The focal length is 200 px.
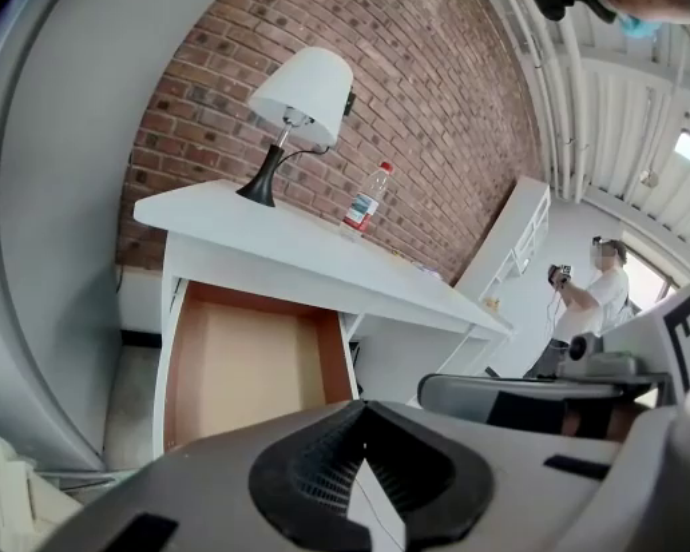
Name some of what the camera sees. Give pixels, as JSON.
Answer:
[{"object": "white lamp", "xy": [304, 100]}, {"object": "brick wall", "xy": [449, 106]}, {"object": "clear bottle", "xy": [367, 201]}]

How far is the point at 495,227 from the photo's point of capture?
1.437 m

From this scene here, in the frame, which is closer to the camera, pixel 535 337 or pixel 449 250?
pixel 449 250

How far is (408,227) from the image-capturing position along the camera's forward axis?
3.672ft

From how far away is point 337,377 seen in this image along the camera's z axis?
0.349 meters

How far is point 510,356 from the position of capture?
1.883 meters

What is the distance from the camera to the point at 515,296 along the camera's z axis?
1.972 meters

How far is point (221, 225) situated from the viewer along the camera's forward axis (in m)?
0.198

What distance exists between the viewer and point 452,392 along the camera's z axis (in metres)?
0.080

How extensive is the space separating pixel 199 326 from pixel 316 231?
295 mm

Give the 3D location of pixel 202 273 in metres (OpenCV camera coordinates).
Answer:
(-0.181, -0.007, 0.231)

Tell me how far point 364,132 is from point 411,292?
73.4 cm

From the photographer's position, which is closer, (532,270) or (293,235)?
(293,235)

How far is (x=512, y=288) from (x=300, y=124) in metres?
2.731

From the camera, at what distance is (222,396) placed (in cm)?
27.0

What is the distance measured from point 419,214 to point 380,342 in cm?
75.8

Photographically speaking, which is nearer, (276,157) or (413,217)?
(276,157)

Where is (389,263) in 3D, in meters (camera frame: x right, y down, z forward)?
(0.123, -0.035, 0.548)
